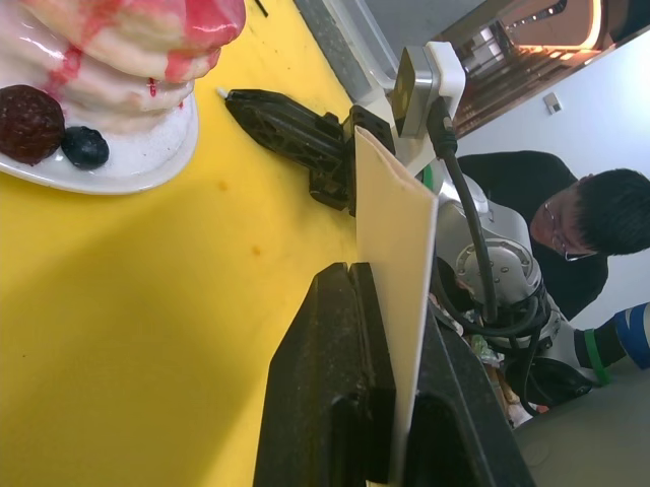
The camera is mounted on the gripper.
Is the point at column 279, row 237 nearer than 500 millimeters to the camera or not? True or false? Answer: True.
Need the closer of the point at column 82, row 396 and the point at column 276, row 79 to the camera. Answer: The nearer one is the point at column 82, row 396.
Answer this for the image: the point at column 119, row 374 closer to the camera than the point at column 310, row 143? True or false? Answer: True.
